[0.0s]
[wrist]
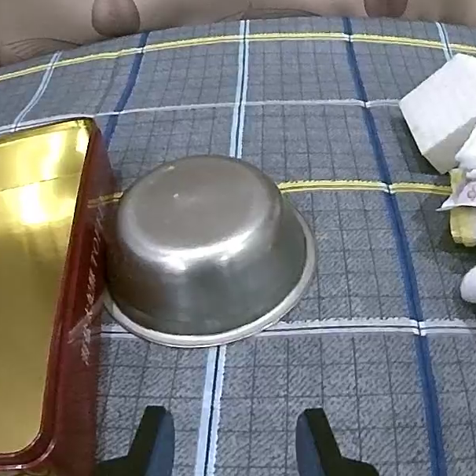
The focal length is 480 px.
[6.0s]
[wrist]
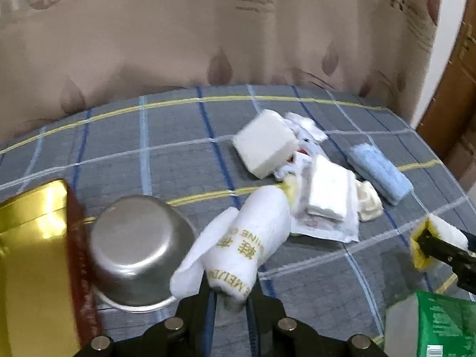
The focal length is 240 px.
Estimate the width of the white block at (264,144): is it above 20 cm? nope
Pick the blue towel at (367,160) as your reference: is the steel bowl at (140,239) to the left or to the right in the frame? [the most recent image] left
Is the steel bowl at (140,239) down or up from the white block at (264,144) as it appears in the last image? down
